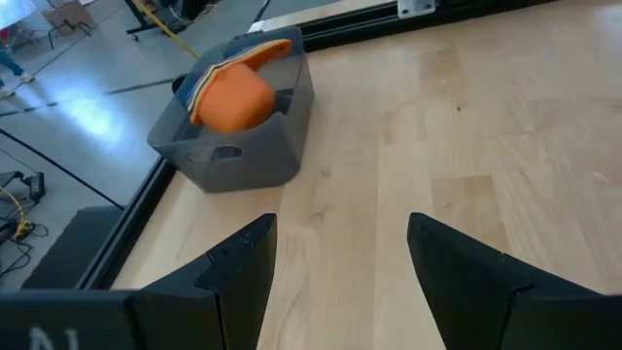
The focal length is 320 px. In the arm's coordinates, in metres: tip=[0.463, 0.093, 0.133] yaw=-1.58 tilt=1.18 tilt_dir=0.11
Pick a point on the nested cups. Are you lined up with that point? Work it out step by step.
Nested cups: pixel (233, 92)
Going straight down, the gripper lands: below the image
Error right in the image ≈ -0.109 m
Error up in the image ≈ 0.234 m
Image right, in the arm's axes = (cos(yaw), sin(yaw)) = (cos(-1.58), sin(-1.58)) = (-0.009, -1.000)
Image up, in the arm's axes = (-sin(yaw), cos(yaw)) = (1.000, -0.009)
Move = error right * image right + error up * image up = -0.109 * (-0.009, -1.000) + 0.234 * (1.000, -0.009) = (0.235, 0.107) m
New position = tip + move = (0.463, 0.093) + (0.235, 0.107) = (0.698, 0.200) m
Length of the move = sqrt(0.235^2 + 0.107^2) = 0.258 m
Lined up (within 0.02 m)? 0.258 >= 0.02, so no
